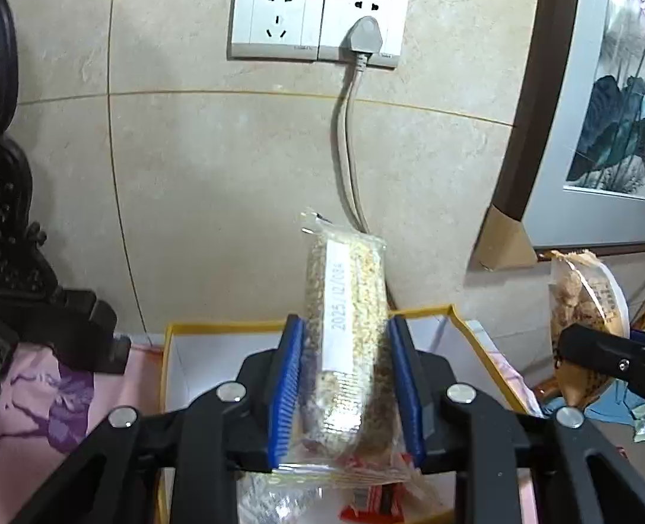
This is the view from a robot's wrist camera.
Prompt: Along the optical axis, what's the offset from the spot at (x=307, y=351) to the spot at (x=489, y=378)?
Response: 229 mm

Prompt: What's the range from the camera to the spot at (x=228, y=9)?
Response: 274 mm

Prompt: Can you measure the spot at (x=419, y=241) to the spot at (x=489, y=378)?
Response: 204 mm

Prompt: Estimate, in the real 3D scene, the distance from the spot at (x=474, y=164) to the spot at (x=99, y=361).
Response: 534 mm

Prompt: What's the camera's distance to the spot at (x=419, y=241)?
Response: 469 mm

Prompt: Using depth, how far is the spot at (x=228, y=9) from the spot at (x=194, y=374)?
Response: 384 mm

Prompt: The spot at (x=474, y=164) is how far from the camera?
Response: 415 mm

